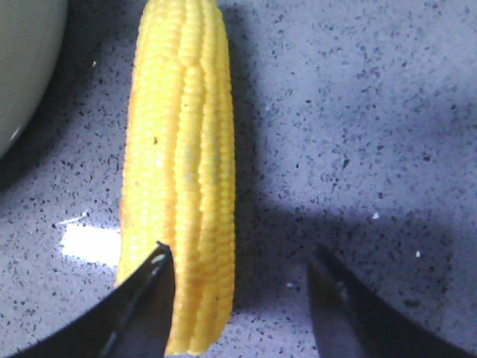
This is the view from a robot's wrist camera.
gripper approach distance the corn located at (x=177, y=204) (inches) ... 1
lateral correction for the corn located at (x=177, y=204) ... left
